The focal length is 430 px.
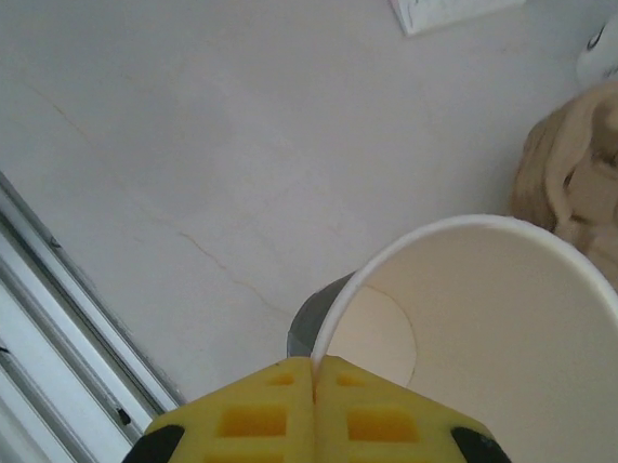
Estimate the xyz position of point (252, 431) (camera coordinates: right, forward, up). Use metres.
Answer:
(-0.010, 0.073, -0.034)

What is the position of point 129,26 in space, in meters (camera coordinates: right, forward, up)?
(-0.130, 0.305, 0.149)

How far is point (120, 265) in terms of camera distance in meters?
0.275

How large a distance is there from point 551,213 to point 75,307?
0.289 meters

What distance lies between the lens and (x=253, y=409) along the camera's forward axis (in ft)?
0.234

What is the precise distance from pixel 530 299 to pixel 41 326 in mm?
271

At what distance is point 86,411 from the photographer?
0.256 metres

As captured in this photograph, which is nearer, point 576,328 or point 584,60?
point 576,328

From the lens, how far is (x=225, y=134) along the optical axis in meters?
0.299

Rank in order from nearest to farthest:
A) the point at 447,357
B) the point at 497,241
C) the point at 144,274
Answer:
the point at 497,241, the point at 447,357, the point at 144,274

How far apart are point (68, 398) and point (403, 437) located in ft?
0.836

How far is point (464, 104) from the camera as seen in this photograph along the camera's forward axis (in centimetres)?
32.3

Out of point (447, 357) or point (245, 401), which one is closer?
point (245, 401)

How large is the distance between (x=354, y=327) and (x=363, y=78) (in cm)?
21.6

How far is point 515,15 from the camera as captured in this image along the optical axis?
0.342 meters

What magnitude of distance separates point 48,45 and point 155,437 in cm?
32.6

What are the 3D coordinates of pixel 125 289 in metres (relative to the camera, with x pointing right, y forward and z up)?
(-0.118, 0.273, -0.037)

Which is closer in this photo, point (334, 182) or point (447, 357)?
point (447, 357)

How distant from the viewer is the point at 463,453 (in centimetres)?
5.8

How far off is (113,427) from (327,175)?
0.211 metres

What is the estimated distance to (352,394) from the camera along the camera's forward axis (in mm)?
74

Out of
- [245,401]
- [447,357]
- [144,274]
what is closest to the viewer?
[245,401]

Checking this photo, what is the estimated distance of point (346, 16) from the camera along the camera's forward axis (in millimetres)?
326
